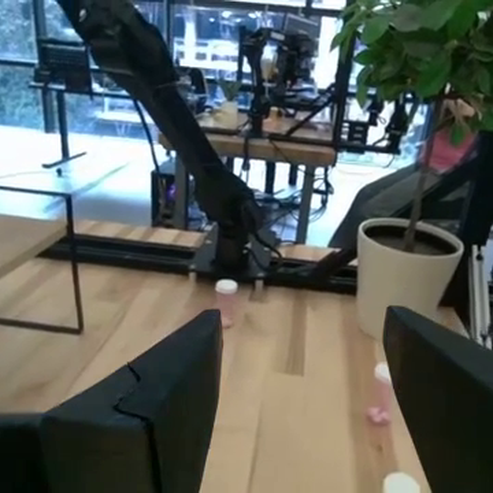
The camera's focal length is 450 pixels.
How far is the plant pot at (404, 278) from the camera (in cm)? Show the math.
Real size ≈ 11.2 cm
Opposite edges: (358, 278), (448, 280)
Size in the image = √((448 − 358)² + (280 − 278)²) = 90 px
Distance = focal length × real size ÷ size in the image = 450 × 11.2 ÷ 90 = 56.0 cm
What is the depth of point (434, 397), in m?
0.081
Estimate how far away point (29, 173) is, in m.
3.592
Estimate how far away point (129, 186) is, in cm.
368.8
